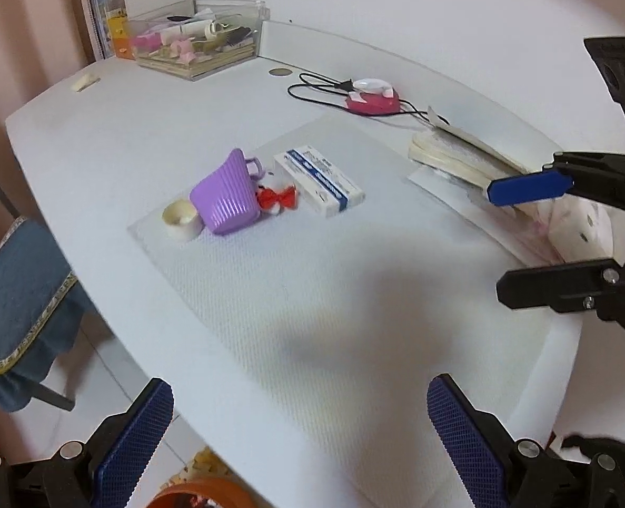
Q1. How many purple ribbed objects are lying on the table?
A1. One

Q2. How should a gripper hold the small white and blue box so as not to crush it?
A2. Gently, by its sides

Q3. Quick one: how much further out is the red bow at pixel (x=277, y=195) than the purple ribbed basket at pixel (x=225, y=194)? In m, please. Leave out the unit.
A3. 0.048

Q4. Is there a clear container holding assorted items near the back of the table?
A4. Yes

